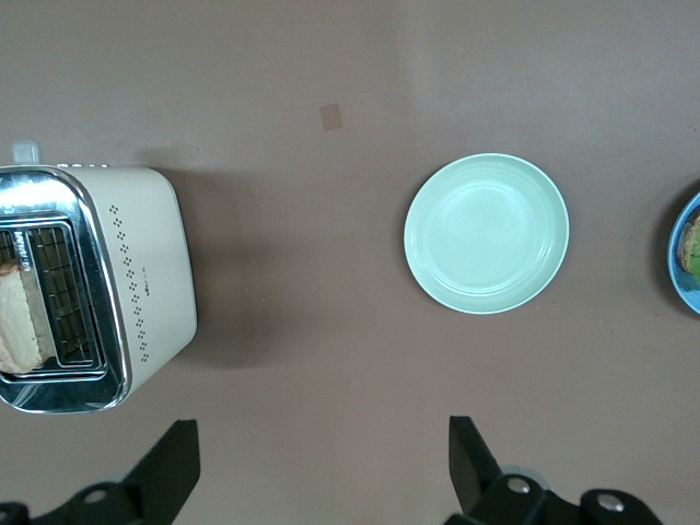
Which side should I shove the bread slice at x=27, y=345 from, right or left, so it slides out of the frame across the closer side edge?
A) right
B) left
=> A
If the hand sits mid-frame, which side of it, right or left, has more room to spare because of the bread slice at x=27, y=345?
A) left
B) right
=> B
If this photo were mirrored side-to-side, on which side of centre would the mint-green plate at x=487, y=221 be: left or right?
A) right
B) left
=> B
